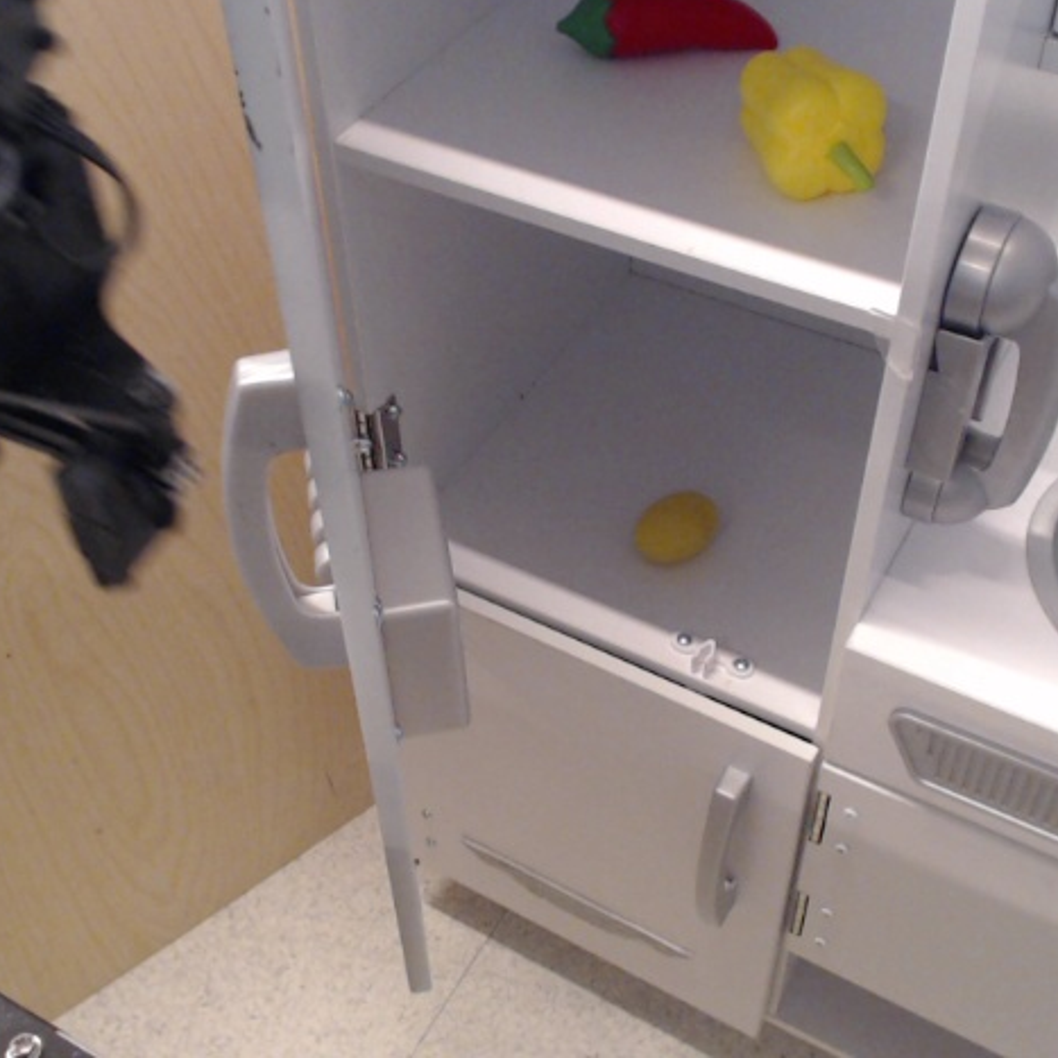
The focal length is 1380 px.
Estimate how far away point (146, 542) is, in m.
0.34
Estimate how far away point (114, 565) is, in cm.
32.5
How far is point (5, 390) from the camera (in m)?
0.29
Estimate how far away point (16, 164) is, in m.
0.28
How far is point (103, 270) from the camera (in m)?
0.31
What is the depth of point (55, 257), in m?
0.30
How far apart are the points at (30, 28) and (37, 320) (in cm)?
6.2
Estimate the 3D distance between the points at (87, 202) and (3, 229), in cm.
2.6
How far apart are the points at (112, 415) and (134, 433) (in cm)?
1.5
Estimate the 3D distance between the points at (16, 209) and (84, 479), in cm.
5.8
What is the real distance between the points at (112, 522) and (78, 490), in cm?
1.1
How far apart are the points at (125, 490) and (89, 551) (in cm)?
2.7
